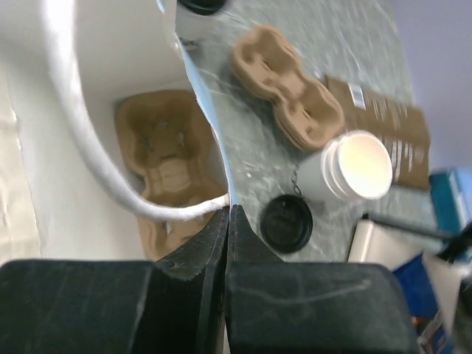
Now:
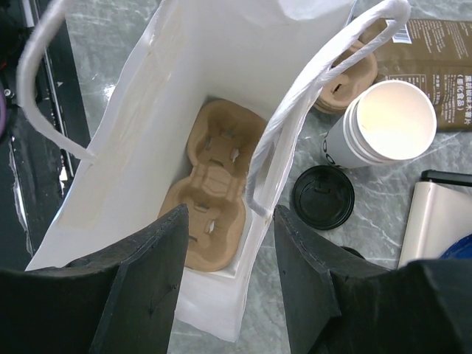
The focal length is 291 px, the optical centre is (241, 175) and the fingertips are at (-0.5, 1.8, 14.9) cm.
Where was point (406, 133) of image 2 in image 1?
[371, 177]
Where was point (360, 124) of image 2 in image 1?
[341, 163]
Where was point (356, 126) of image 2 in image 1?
[336, 164]
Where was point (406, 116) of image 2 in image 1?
[372, 164]
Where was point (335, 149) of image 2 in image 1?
[306, 181]
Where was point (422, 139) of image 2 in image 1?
[381, 184]
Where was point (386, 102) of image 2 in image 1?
[359, 149]
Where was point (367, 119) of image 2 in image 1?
[347, 161]
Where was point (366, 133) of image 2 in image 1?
[343, 171]
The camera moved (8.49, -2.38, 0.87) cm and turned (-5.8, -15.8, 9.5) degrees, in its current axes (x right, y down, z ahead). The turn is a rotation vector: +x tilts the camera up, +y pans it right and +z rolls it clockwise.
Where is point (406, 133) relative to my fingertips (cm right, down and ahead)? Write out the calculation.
Same point in image 1: (371, 177)
Lens distortion: small
Without the rotation = (371, 177) rotated by (5.8, 15.8, -9.5) degrees = (481, 112)
Disparity in x = 481 - 406 = 75 px
Pixels from centre = 481 - 241 = 240 px
Depth = (focal length * move right - pixels from centre * move ahead) / disparity = (291 * 8.49 - 240 * 0.87) / 75 = (2470.59 - 208.8) / 75 = 2261.79 / 75 = 30.2 cm
Right of the camera: about 17.4 cm
Down from the camera: about -4.4 cm
From the fingertips = (right, down, depth) - fingertips = (17.4, -4.4, 30.2) - (-0.5, 1.8, 14.9) = (17.9, -6.2, 15.3) cm
Would closing now pinch that exact spot? no
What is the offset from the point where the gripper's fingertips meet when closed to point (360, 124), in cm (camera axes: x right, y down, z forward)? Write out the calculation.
Same point in image 1: (341, 163)
Lens distortion: small
Without the rotation = (341, 163) rotated by (5.8, 15.8, -9.5) degrees = (438, 103)
Disparity in x = 438 - 360 = 78 px
Pixels from centre = 438 - 241 = 197 px
Depth = (focal length * move right - pixels from centre * move ahead) / disparity = (291 * 8.49 - 197 * 0.87) / 78 = (2470.59 - 171.39) / 78 = 2299.2 / 78 = 29.5 cm
Right of the camera = (x - centre x) * depth / focal length = (360 - 241) * 29.5 / 291 = 12.1 cm
Down from the camera = (y - centre y) * depth / focal length = (124 - 175) * 29.5 / 291 = -5.2 cm
From the fingertips = (right, down, depth) - fingertips = (12.1, -5.2, 29.5) - (-0.5, 1.8, 14.9) = (12.6, -7.0, 14.6) cm
Would closing now pinch that exact spot? no
